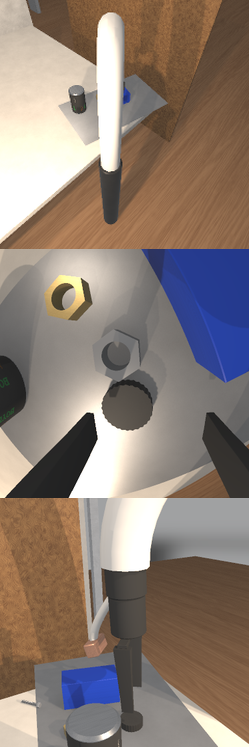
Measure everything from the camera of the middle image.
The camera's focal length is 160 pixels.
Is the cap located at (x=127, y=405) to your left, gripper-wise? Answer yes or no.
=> Yes
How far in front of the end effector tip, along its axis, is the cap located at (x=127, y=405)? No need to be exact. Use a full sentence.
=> Measured along the approach axis, the fingertips are short of the cap located at (x=127, y=405) by 3 centimetres.
